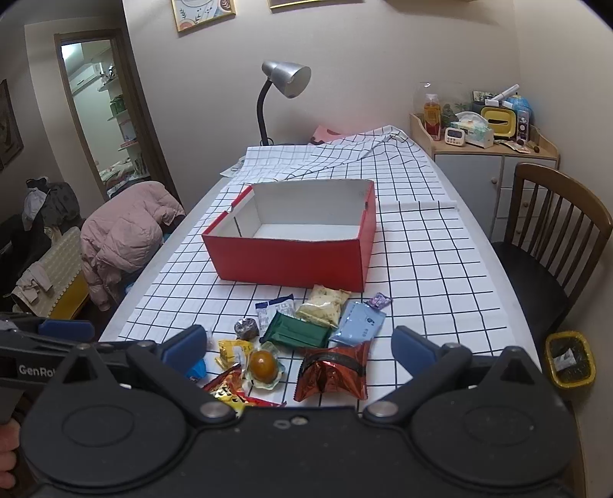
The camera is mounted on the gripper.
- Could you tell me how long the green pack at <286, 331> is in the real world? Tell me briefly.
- It's about 0.087 metres long.
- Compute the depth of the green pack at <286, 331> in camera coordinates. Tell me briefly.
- Somewhere near 0.400 metres.
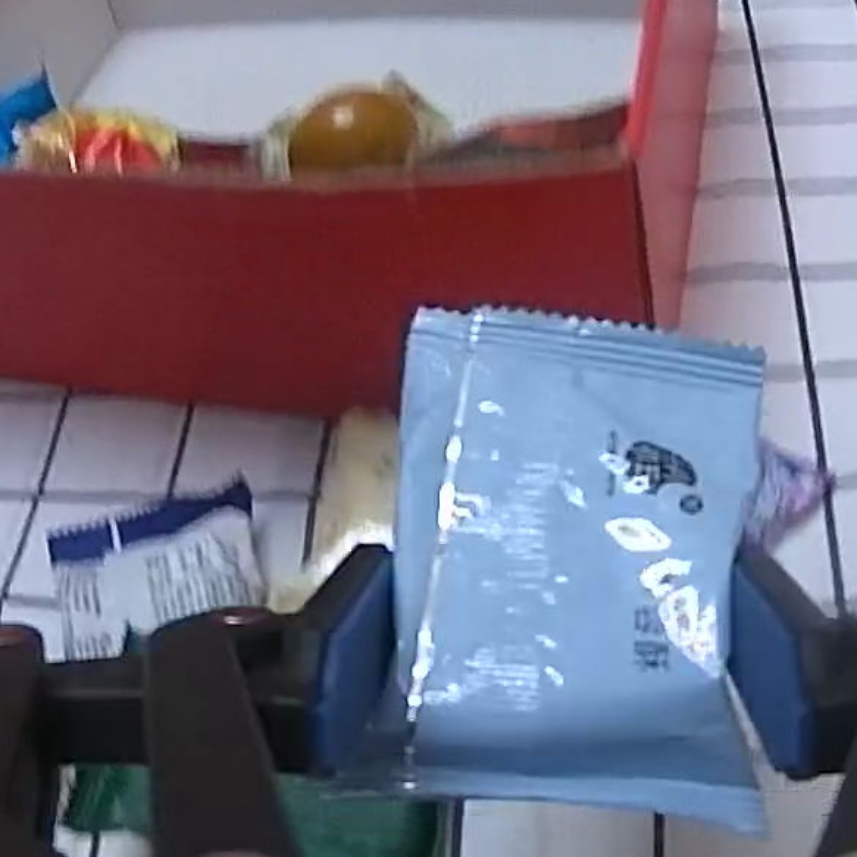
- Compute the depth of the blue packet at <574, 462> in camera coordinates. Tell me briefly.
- Somewhere near 0.138 metres.
